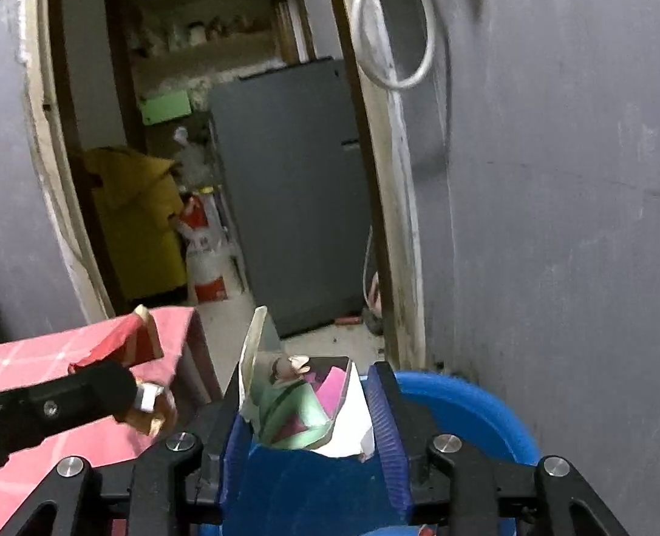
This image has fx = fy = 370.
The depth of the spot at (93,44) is 139.7 centimetres.
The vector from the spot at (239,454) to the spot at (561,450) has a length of 72.2 centimetres.
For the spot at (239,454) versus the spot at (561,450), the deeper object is the spot at (561,450).
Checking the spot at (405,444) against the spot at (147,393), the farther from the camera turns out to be the spot at (147,393).
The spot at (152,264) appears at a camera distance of 157.7 centimetres.
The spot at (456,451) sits 7.5 centimetres from the camera.
